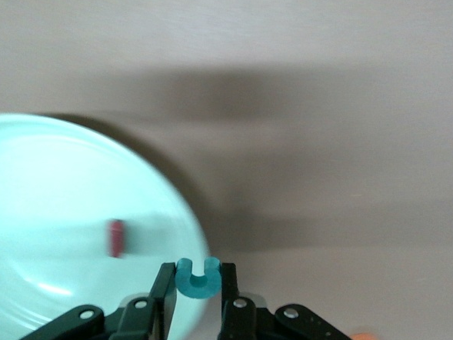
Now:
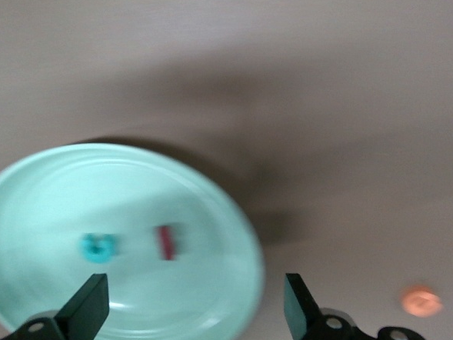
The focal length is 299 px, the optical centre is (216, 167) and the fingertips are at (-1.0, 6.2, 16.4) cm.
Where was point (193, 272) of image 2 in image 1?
[138, 274]
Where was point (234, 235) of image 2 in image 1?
[186, 245]
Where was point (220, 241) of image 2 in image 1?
[171, 249]
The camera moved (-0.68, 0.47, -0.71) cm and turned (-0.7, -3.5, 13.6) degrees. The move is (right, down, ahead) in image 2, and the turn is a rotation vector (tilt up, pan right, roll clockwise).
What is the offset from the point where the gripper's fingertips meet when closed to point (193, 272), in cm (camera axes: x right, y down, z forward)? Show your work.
In image 1: (138, 274)
Lens distortion: small
Corrected for the turn = (138, 274) rotated by (0.7, 3.5, -13.6) degrees = (184, 282)
Parallax in y = 282 − 272 = 10 px
Pixels from centre = 282 − 167 = 115 px
Depth = (focal length × move down − pixels from centre × move ahead) ÷ parallax = (299 × 0.47 − 115 × (-0.71)) ÷ 10 = (140.53 − (-81.65)) ÷ 10 = 222.18 ÷ 10 = 22.2 cm
Right of the camera = (x − centre x) × depth ÷ focal length = (193 − 216) × 22.2 ÷ 299 = -1.7 cm
Down from the camera = (y − centre y) × depth ÷ focal length = (272 − 167) × 22.2 ÷ 299 = 7.8 cm
From the fingertips = (right, down, depth) − fingertips = (-1.7, 7.8, 22.2) − (-1.0, 6.2, 16.4) = (-0.7, 1.6, 5.8) cm
Is that point where the fingertips would close? no
